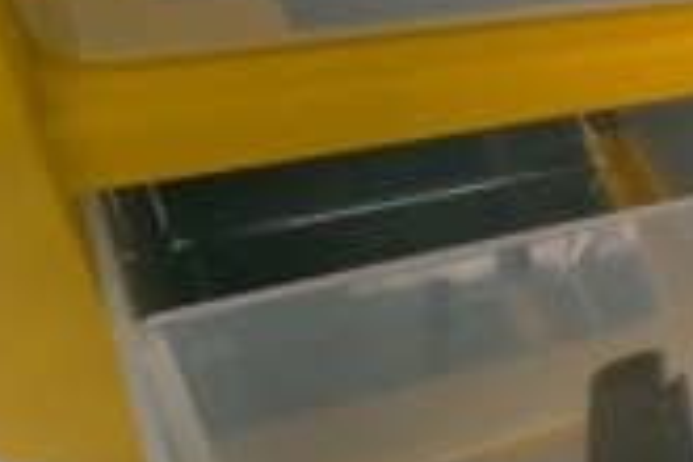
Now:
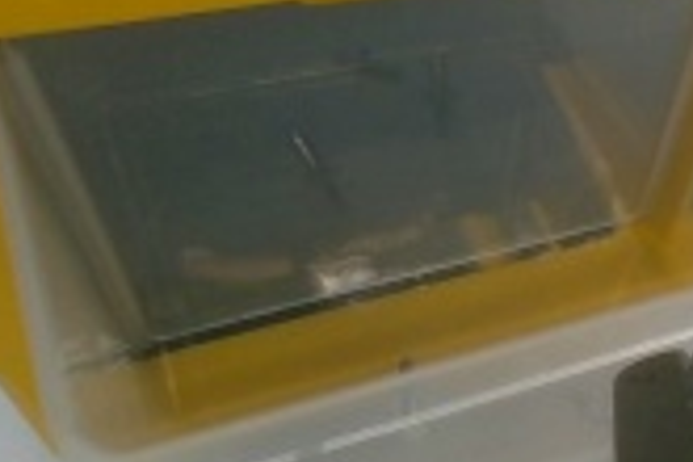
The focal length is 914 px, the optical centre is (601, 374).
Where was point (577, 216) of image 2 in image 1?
[624, 305]
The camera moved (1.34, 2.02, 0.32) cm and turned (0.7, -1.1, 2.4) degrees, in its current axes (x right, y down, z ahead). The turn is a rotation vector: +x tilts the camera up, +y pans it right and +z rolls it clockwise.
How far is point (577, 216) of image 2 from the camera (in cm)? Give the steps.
In image 1: (624, 305)
Lens distortion: small
Corrected for the turn = (624, 305) rotated by (-0.7, 1.1, -2.4) degrees = (639, 315)
Disparity in y = 315 - 216 = 99 px
Pixels from centre = 315 - 374 = -59 px
Depth = (focal length × move down - pixels from centre × move ahead) / disparity = (914 × 2.02 - (-59) × 0.32) / 99 = (1846.28 - (-18.88)) / 99 = 1865.16 / 99 = 18.8 cm
